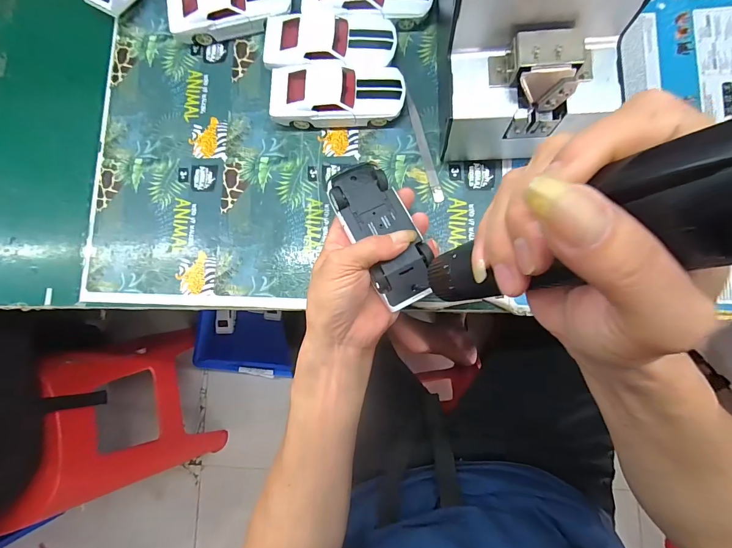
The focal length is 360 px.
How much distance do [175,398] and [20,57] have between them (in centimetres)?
75.7

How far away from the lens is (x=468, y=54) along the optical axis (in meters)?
0.274

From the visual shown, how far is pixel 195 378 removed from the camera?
3.533ft

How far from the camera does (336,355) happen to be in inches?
11.07

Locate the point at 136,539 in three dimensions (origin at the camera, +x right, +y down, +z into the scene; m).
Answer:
(-0.804, 0.932, 1.258)

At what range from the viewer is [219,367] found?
1.022 m

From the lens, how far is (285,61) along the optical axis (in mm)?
348

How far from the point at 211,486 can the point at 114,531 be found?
474 millimetres

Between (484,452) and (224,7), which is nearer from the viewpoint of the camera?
(224,7)

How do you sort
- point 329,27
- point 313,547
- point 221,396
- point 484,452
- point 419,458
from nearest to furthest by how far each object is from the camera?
point 313,547 → point 329,27 → point 419,458 → point 484,452 → point 221,396

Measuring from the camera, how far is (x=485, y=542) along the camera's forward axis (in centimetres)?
34.8

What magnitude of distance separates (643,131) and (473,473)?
1.381 ft

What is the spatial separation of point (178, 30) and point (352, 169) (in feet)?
0.815

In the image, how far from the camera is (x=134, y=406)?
3.409ft

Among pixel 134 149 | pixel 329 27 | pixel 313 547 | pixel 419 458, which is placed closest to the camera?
pixel 313 547

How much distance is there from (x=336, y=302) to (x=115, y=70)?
15.00 inches

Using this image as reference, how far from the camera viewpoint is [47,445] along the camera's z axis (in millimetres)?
638

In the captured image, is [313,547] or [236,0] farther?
[236,0]

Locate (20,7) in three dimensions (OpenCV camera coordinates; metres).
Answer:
(-0.399, -0.309, 0.415)

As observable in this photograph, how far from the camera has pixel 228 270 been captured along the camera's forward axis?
1.179 feet

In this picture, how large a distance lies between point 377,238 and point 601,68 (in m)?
0.206

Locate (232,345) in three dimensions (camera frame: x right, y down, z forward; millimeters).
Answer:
(-409, 218, 1099)

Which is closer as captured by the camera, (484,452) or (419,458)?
(419,458)
